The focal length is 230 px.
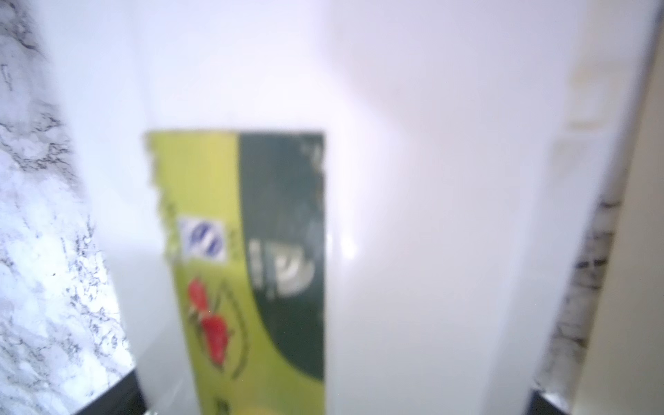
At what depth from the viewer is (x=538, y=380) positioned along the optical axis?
9.0 cm

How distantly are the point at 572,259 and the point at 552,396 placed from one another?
0.166ft

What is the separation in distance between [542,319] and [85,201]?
24.2 centimetres

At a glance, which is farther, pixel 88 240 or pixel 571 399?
pixel 88 240

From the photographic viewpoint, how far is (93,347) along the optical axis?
6.34 inches

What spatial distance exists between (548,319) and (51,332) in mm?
305

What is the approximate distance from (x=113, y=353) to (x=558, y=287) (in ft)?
0.809

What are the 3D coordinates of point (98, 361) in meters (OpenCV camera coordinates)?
(-0.158, 0.103, 0.162)

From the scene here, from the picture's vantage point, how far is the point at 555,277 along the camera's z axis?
84 millimetres

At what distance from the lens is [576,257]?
8.3 cm

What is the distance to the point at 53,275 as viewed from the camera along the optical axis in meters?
0.164

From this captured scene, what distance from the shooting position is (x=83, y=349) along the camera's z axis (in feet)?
0.539

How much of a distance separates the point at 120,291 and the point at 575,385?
209 mm

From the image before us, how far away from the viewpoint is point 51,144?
0.484ft

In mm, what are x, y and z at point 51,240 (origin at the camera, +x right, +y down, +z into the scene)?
(-188, 24, 159)

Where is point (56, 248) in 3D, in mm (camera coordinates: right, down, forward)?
(-184, 29, 159)

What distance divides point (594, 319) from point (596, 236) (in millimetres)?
28

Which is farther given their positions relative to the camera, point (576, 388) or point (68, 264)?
point (68, 264)

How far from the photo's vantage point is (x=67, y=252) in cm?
15.6

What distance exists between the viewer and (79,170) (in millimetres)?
143
